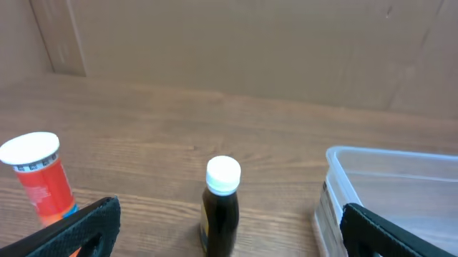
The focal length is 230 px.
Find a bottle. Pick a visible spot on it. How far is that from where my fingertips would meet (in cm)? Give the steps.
Where the fingertips would meet: pixel (227, 211), depth ≈ 9.5 cm
Bottle: pixel (220, 203), depth ≈ 19.6 cm
Forward = object depth - fingertip depth = 19.6 - 9.5 = 10.1 cm
Right of the fingertips ≈ -0.8 cm
Down from the fingertips ≈ 2.9 cm
Straight-line distance = √(forward² + right² + down²) = √(10.1² + (-0.8)² + 2.9²) = 10.5 cm
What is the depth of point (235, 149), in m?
0.41
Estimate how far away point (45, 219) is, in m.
0.19
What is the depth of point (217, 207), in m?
0.20
